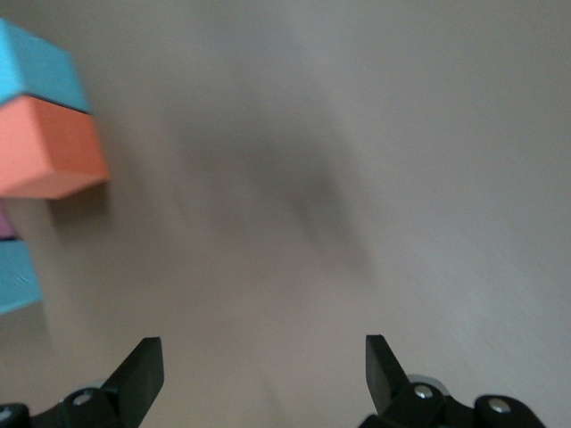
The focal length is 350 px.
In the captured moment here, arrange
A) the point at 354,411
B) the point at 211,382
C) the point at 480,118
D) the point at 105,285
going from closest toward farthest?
the point at 480,118
the point at 354,411
the point at 211,382
the point at 105,285

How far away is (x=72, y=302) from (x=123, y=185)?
125 millimetres

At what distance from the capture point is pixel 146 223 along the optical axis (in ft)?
1.002

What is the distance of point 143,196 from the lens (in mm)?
305

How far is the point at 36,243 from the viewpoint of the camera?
335mm

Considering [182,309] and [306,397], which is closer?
[306,397]

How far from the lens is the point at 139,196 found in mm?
306

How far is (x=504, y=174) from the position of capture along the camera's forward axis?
238 millimetres

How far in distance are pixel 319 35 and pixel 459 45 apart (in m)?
0.101

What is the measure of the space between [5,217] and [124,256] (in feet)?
0.449

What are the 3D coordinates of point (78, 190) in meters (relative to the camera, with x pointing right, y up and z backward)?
(-0.196, 0.023, -0.320)

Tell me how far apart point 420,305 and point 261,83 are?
0.692 ft

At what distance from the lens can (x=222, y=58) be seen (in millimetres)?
284

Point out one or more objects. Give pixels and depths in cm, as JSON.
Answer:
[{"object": "orange block", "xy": [45, 147], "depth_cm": 25.9}]

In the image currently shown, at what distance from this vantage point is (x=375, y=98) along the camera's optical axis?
257 millimetres

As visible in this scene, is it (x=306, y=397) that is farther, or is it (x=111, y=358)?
(x=111, y=358)

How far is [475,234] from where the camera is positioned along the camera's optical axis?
0.800 feet

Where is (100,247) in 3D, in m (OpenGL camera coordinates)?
(-0.173, -0.030, -0.318)
